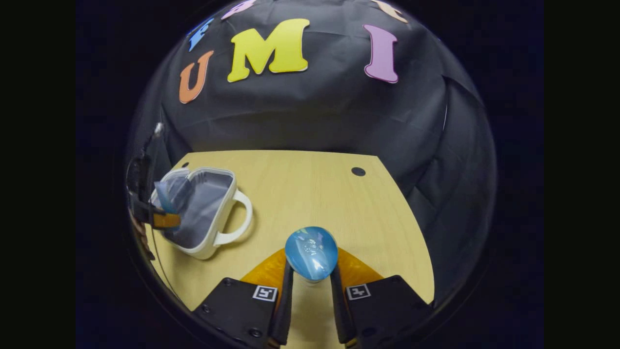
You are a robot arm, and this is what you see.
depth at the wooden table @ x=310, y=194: 45.2 cm
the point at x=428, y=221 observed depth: 77.6 cm
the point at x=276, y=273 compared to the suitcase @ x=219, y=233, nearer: the point at x=276, y=273
